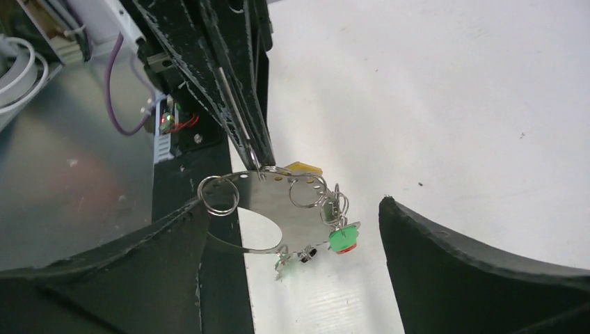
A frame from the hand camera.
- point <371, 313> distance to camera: 0.328 m
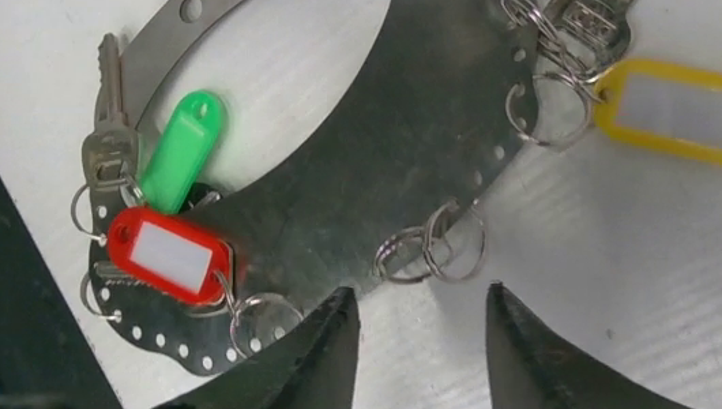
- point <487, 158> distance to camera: 0.166 m
